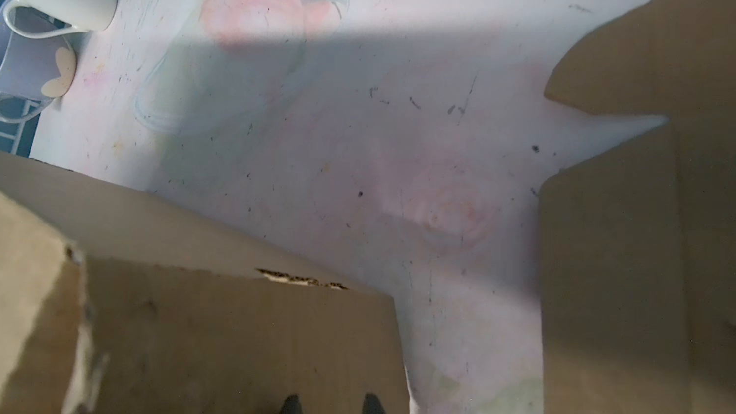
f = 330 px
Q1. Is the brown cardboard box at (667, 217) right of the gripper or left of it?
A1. right

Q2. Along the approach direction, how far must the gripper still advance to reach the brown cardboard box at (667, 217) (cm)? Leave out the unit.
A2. 5.7

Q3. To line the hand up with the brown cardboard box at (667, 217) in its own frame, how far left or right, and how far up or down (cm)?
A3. 13.8 right, 2.9 up

